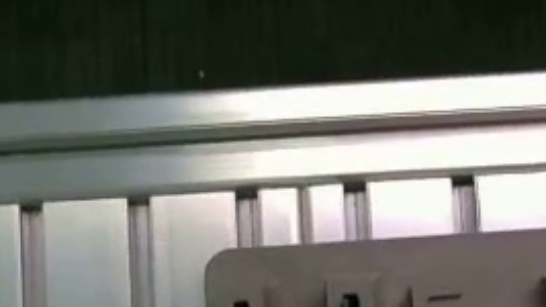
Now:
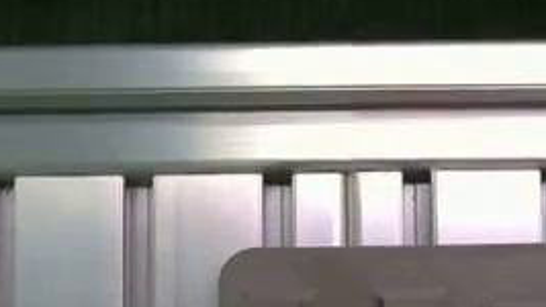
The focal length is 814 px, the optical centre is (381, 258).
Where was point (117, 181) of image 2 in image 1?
[122, 201]
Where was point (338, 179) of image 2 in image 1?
[294, 192]
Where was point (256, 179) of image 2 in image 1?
[230, 195]
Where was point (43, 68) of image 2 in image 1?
[60, 117]
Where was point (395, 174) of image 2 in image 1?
[338, 186]
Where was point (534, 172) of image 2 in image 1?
[446, 179]
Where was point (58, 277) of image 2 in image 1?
[79, 278]
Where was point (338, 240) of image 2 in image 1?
[295, 239]
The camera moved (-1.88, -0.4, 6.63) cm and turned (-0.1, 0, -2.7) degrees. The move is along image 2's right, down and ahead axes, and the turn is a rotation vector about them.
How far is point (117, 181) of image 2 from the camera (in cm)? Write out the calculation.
Same point in image 1: (122, 201)
Lens distortion: small
With the camera's turn undone = (122, 201) rotated by (0.1, 0, 2.7) degrees = (125, 187)
Parallax in x = 125 - 117 = 8 px, too small to triangulate
Estimated depth ≈ 23.0 cm
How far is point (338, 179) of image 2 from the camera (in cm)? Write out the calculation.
Same point in image 1: (294, 192)
Lens distortion: small
With the camera's turn undone = (294, 192) rotated by (0.1, 0, 2.7) degrees = (297, 187)
Parallax in x = 297 - 338 = -41 px
Pixels from centre = 297 - 381 = -84 px
Depth = (focal length × move right - pixels from centre × move ahead) / parallax = (814 × (-1.88) - (-84) × 6.63) / (-41) = (-1530.32 - (-556.92)) / (-41) = -973.4 / (-41) = 23.7 cm
